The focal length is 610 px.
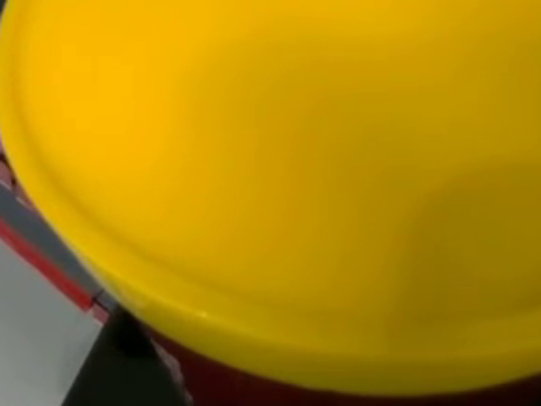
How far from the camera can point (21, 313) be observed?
1272 millimetres

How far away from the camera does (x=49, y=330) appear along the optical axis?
1.245 meters

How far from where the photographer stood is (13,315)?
1.273m

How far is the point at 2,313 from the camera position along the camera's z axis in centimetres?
128.0
